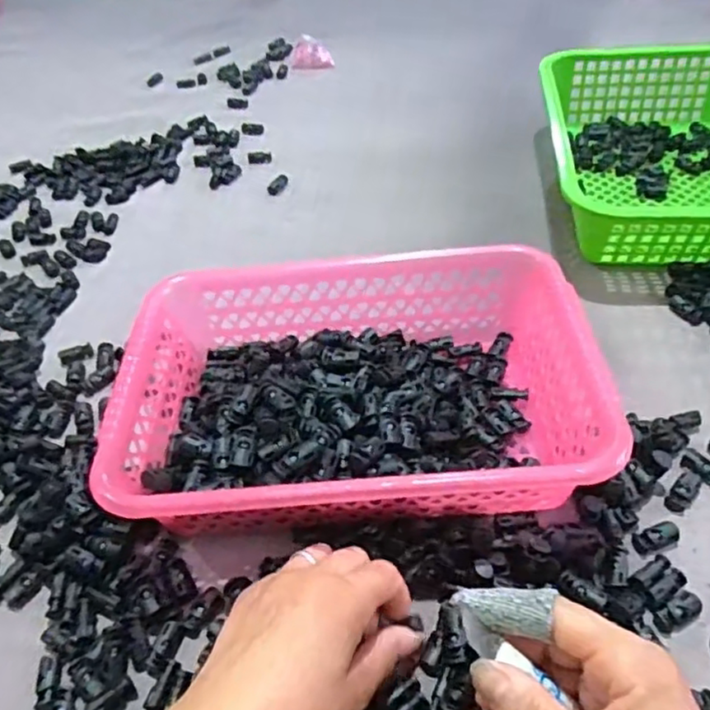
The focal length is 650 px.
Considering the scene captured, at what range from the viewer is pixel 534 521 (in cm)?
41.4

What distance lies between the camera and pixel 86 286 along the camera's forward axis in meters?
0.648

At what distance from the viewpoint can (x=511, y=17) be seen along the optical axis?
3.361 ft

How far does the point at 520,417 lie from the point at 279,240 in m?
0.335

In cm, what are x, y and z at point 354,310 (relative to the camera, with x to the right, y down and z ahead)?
(0.0, -3.6, 51.8)

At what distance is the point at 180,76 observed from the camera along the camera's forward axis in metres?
0.968

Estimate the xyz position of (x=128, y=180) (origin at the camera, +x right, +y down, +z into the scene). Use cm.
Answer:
(-26.8, -20.5, 76.7)

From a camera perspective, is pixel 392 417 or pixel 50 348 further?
pixel 50 348

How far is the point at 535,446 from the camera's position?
45.3 centimetres

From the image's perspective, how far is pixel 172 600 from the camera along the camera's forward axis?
393 mm

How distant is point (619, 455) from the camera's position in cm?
35.5

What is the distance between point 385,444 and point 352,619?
0.402 ft

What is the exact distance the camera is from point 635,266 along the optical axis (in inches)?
23.09

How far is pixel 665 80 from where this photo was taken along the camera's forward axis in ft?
2.359

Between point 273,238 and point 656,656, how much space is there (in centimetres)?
52.3

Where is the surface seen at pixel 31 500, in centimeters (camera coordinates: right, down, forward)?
(-22.2, 10.0, 44.7)

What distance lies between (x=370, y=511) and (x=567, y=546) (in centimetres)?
11.7

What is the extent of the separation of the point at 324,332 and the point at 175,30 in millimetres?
808

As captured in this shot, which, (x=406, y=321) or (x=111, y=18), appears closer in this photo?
(x=406, y=321)

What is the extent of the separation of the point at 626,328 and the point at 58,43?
1.025m

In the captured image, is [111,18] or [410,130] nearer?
[410,130]

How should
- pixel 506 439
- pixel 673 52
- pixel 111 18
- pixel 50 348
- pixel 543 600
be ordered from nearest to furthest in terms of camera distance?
1. pixel 543 600
2. pixel 506 439
3. pixel 50 348
4. pixel 673 52
5. pixel 111 18

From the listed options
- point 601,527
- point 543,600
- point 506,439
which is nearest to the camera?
point 543,600
